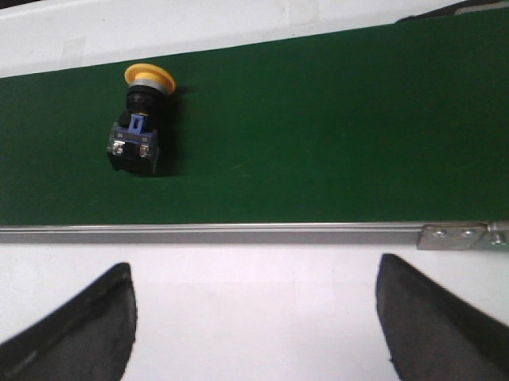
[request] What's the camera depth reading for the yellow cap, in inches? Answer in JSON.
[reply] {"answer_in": 11.5}
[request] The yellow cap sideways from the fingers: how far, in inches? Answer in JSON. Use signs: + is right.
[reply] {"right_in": -3.5}
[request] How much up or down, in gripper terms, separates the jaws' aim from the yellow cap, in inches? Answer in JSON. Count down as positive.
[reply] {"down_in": -1.8}
